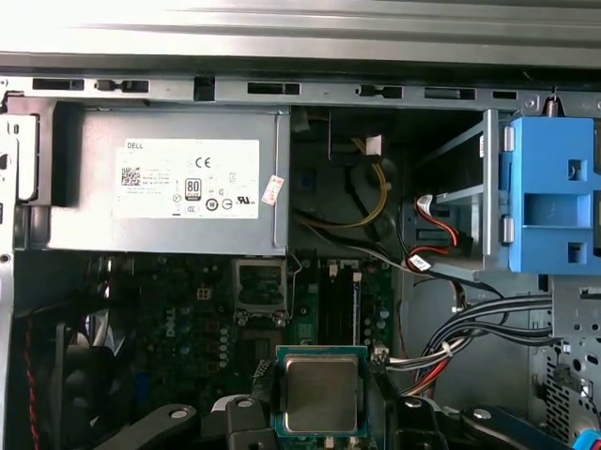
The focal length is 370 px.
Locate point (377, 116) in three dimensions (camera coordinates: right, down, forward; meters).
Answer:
(0.042, -0.062, 0.202)

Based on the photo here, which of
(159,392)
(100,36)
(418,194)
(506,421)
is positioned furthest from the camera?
(159,392)

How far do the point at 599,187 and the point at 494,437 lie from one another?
0.520 feet

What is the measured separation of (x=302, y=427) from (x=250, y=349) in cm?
19.7

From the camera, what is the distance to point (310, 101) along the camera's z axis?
193 millimetres

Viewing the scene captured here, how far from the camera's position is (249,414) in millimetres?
109

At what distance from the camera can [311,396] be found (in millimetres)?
150

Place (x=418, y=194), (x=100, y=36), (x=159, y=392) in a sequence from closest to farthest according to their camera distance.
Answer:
1. (x=100, y=36)
2. (x=418, y=194)
3. (x=159, y=392)

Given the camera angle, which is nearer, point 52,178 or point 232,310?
point 52,178

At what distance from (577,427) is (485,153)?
27.2cm

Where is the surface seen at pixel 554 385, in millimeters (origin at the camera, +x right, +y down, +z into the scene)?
(233, 142, 335)

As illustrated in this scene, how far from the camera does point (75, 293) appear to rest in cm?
25.3

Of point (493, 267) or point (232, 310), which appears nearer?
point (493, 267)

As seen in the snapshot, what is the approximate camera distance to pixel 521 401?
0.361 m

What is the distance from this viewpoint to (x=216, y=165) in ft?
0.660

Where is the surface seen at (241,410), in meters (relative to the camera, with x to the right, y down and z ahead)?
(-0.017, 0.054, 0.111)

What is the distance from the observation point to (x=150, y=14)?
182 millimetres

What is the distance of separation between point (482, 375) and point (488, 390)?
0.053 ft

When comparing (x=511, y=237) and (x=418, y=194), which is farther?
(x=418, y=194)

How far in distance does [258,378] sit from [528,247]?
0.149 metres

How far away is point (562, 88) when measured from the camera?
0.633 feet

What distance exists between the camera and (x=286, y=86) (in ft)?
0.633

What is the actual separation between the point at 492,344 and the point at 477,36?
0.293 meters
